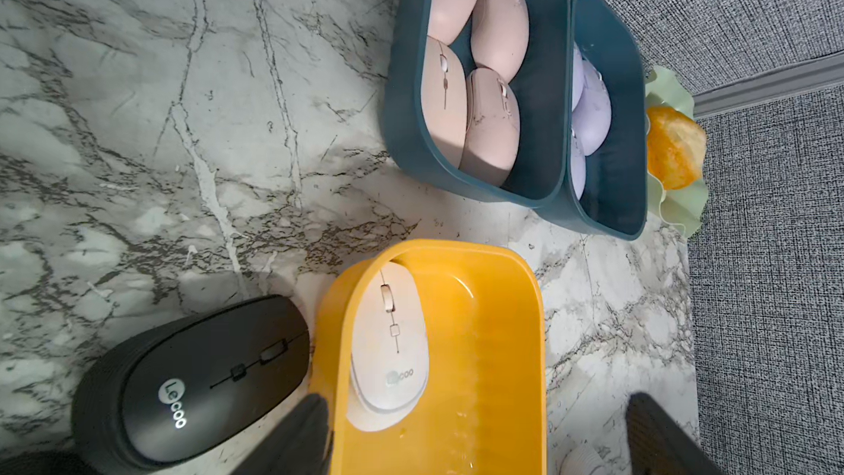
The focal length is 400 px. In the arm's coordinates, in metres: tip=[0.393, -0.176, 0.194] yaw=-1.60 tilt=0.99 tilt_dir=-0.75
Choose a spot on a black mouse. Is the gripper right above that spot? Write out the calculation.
Black mouse: pixel (194, 378)
Spot straight below the gripper: (255, 340)
Error right in the image ~ -0.026 m
Error up in the image ~ -0.013 m
Image right, in the arm's axes = (cos(yaw), sin(yaw)) = (cos(-1.60), sin(-1.60)) = (-0.029, -1.000)
Image up, in the arm's axes = (-sin(yaw), cos(yaw)) = (1.000, -0.029)
Move = error right * image right + error up * image up = -0.026 * (-0.029, -1.000) + (-0.013) * (1.000, -0.029) = (-0.012, 0.026) m
Goal = tip + move = (0.393, -0.176) + (-0.012, 0.026) = (0.381, -0.150) m
Distance to move = sqrt((-0.012)**2 + 0.026**2) = 0.029 m
Lined up (within 0.02 m)? 0.029 >= 0.02, so no
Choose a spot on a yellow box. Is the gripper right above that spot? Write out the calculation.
Yellow box: pixel (447, 472)
Spot straight below the gripper: (255, 340)
Error right in the image ~ 0.151 m
Error up in the image ~ -0.107 m
Image right, in the arm's axes = (cos(yaw), sin(yaw)) = (cos(-1.60), sin(-1.60)) = (-0.029, -1.000)
Image up, in the arm's axes = (-sin(yaw), cos(yaw)) = (1.000, -0.029)
Move = error right * image right + error up * image up = 0.151 * (-0.029, -1.000) + (-0.107) * (1.000, -0.029) = (-0.111, -0.148) m
Goal = tip + move = (0.393, -0.176) + (-0.111, -0.148) = (0.282, -0.324) m
Distance to move = sqrt((-0.111)**2 + (-0.148)**2) = 0.185 m
Lined up (within 0.02 m)? 0.185 >= 0.02, so no
